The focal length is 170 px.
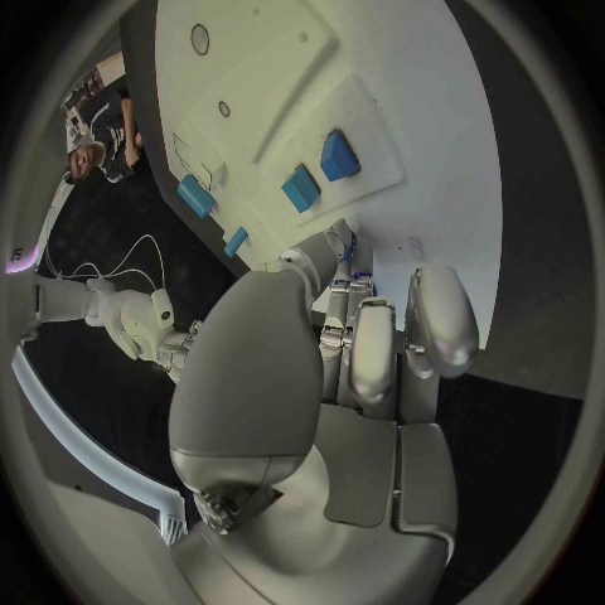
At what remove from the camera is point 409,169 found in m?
0.075

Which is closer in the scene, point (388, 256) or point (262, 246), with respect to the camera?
point (388, 256)

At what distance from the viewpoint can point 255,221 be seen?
0.224 meters

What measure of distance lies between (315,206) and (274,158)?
4.9 centimetres

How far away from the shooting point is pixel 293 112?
85 mm

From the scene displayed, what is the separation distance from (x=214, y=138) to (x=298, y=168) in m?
0.107

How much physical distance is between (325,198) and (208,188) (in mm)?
159

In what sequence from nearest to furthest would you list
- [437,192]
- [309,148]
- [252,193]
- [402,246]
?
[437,192]
[309,148]
[402,246]
[252,193]

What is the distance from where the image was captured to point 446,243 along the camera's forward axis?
9.1cm

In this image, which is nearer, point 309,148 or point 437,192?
point 437,192

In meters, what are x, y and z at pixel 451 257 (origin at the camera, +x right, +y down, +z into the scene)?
(0.104, -0.026, 0.094)

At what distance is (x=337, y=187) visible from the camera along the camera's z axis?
10.9cm

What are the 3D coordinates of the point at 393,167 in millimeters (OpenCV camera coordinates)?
(49, -61, 77)

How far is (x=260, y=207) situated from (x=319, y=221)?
0.272 feet

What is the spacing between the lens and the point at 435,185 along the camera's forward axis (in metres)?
0.071

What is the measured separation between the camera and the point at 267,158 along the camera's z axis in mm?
127

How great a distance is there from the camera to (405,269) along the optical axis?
0.135 m

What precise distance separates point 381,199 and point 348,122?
47 millimetres

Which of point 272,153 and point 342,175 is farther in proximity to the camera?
point 272,153

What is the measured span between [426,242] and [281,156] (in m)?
0.117

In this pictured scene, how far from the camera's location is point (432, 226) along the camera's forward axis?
0.090m

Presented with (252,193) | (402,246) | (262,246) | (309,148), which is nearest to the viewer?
(309,148)

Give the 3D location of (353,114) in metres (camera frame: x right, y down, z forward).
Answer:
(0.025, -0.077, 0.065)
